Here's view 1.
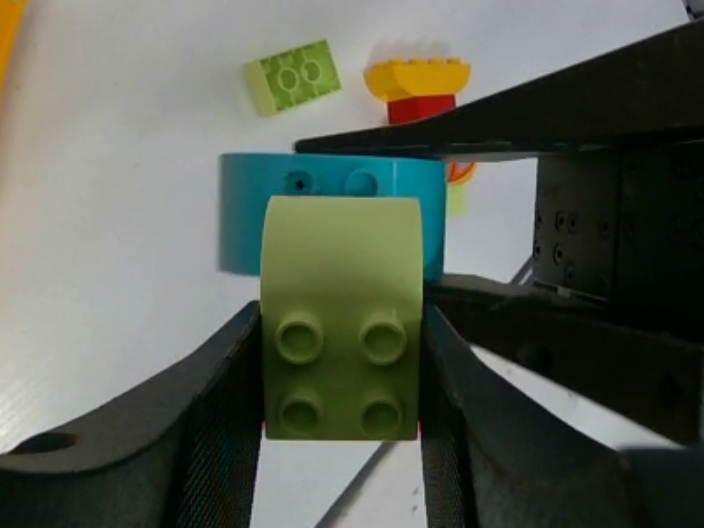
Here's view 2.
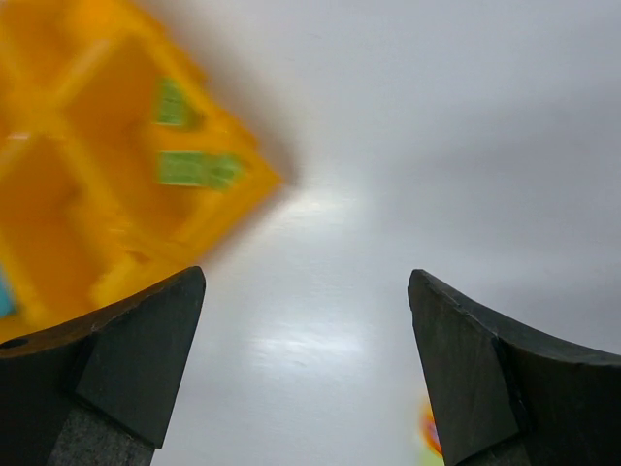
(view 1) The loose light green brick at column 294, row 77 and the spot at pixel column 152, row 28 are 79 mm apart.
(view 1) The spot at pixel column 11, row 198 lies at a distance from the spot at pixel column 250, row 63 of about 141 mm.
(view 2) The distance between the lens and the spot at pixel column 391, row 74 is 320 mm.
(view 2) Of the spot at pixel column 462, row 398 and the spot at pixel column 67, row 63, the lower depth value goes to the spot at pixel column 462, row 398.
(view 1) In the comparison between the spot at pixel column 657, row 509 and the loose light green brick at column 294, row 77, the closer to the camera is the spot at pixel column 657, row 509.
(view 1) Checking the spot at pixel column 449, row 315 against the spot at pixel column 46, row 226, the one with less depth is the spot at pixel column 449, row 315.
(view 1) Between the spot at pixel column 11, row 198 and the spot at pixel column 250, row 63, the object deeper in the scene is the spot at pixel column 250, row 63.
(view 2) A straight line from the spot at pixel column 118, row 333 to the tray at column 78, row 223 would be 384 mm long.
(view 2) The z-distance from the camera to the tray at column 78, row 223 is 409 mm.
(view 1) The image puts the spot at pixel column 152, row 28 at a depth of 352 mm.
